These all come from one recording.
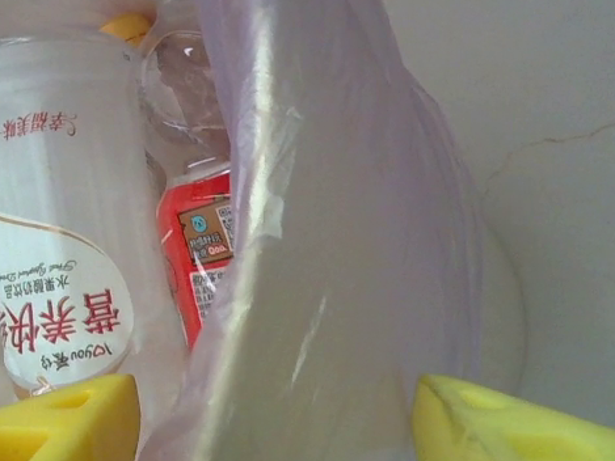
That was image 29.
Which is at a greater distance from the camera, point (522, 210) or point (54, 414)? point (522, 210)
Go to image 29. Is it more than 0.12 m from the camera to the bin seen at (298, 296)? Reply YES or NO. NO.
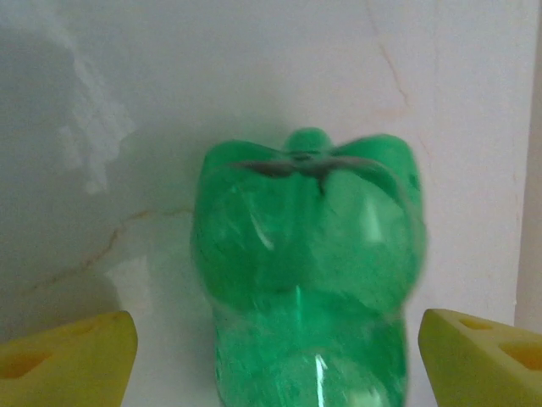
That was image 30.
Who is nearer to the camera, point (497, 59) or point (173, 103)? point (173, 103)
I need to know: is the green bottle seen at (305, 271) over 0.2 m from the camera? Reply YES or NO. NO.
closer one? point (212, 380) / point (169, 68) point (169, 68)
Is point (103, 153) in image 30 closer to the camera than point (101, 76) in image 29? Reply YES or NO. YES.
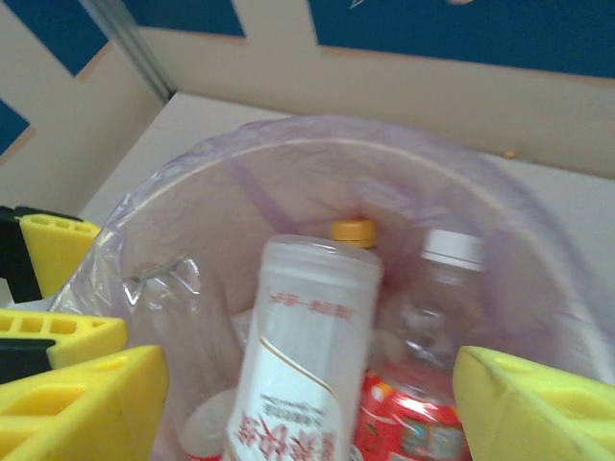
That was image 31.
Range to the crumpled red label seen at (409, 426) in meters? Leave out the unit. 0.181
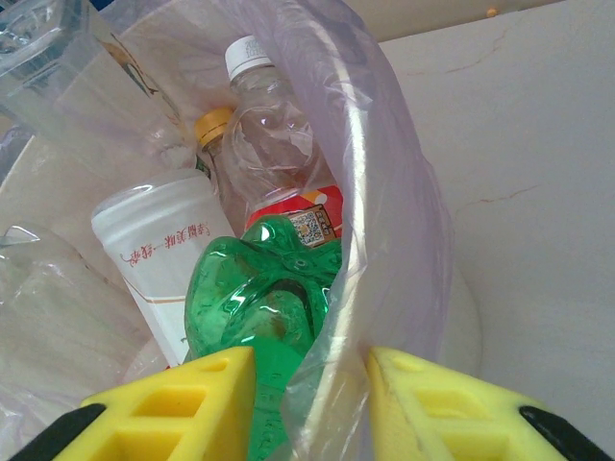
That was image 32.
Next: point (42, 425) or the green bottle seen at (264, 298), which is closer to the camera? green bottle seen at (264, 298)
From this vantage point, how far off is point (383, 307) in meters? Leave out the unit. 0.096
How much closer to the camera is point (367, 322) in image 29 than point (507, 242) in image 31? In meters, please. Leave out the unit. 0.074
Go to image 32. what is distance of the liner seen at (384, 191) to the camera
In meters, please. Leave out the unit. 0.094
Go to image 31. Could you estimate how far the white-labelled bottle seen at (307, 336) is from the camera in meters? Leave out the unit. 0.184
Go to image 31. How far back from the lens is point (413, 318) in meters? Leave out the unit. 0.207
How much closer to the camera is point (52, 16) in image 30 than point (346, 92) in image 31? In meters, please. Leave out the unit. 0.507
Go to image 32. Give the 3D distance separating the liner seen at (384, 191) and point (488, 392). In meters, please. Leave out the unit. 0.049
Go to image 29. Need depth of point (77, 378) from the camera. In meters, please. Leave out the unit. 0.158
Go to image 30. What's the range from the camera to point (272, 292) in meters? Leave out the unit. 0.074
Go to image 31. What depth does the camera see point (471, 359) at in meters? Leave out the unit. 0.085
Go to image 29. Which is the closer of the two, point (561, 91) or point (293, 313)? point (293, 313)
